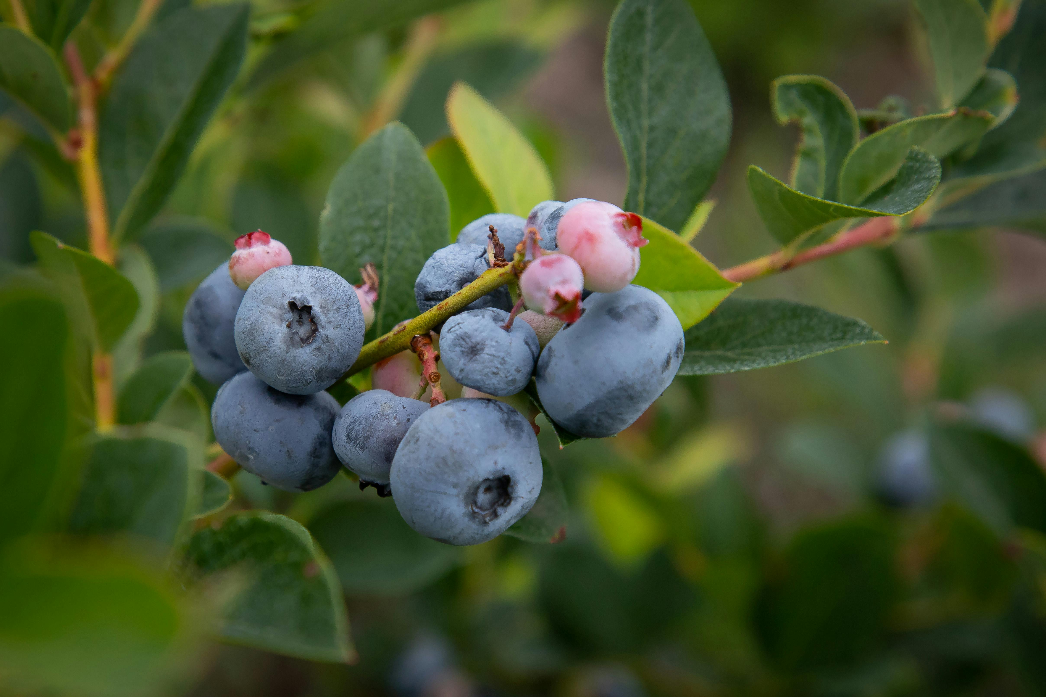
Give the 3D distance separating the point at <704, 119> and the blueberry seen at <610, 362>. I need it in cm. Approximately 4.5 cm.
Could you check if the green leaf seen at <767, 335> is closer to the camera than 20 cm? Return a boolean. true
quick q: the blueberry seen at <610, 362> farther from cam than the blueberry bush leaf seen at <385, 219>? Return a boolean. false
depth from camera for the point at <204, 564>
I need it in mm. Around 99 mm.
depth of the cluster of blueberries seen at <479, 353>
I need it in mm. 90 mm, roughly.
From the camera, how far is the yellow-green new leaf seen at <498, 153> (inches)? Looks like 5.0 in.
